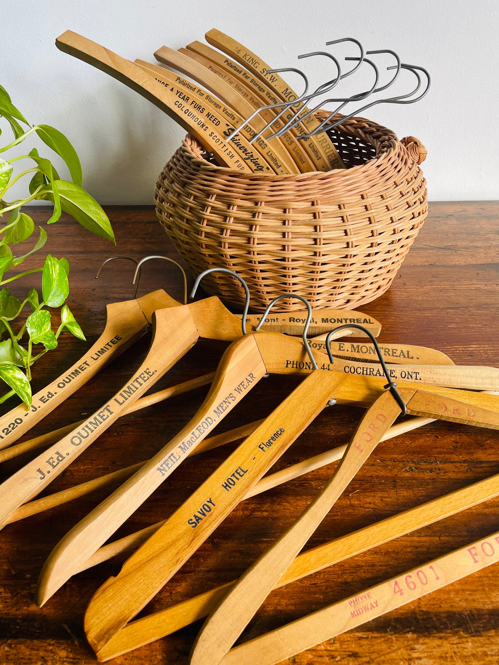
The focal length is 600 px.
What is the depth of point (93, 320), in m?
0.70
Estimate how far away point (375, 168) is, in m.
0.62
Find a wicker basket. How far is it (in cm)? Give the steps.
Pixel: (300, 220)
Edges: (166, 232), (426, 208)
Size in pixels = √((426 - 166)² + (232 - 208)²) = 261 px
Real size ≈ 26.5 cm
Distance from the camera = focal length · real size / size in pixels = 600 · 26.5 / 261 = 60.9 cm
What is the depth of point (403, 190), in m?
0.62
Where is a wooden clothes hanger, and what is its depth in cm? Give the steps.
Pixel: (165, 101)
Edges: (65, 32), (272, 172)
Size in pixels = √((272 - 65)² + (172 - 32)²) = 250 px
Real size ≈ 26.2 cm
Distance from the camera = focal length · real size / size in pixels = 600 · 26.2 / 250 = 62.9 cm
